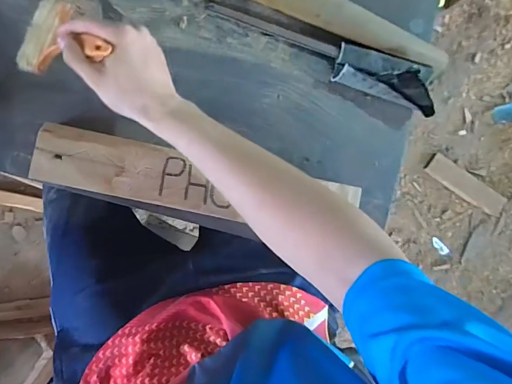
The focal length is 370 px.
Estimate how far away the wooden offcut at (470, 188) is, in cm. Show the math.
Endpoints: (429, 160), (502, 211)
Real size: about 31.1 cm
Size in the image = sqrt((502 - 429)^2 + (211 - 160)^2) = 89 px
Depth = focal length * real size / size in the image = 370 * 31.1 / 89 = 129.3 cm
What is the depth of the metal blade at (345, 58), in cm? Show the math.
Endpoints: (206, 9), (430, 94)
Real size: about 31.2 cm
Size in the image = sqrt((430 - 206)^2 + (94 - 9)^2) = 240 px
Depth = focal length * real size / size in the image = 370 * 31.2 / 240 = 48.1 cm
